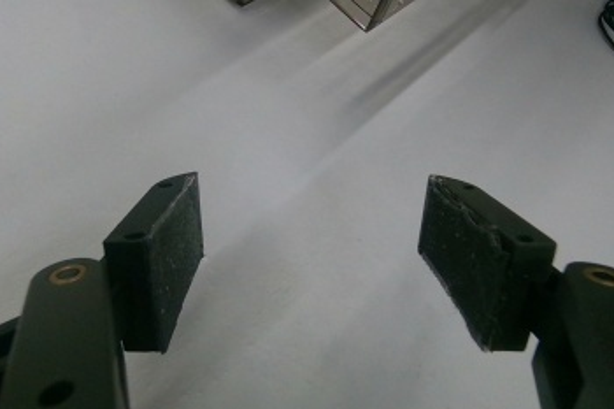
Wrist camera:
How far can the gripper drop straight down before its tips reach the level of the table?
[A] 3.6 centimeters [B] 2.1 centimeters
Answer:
A
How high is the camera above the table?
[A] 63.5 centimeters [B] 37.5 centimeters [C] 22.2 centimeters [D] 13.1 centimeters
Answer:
D
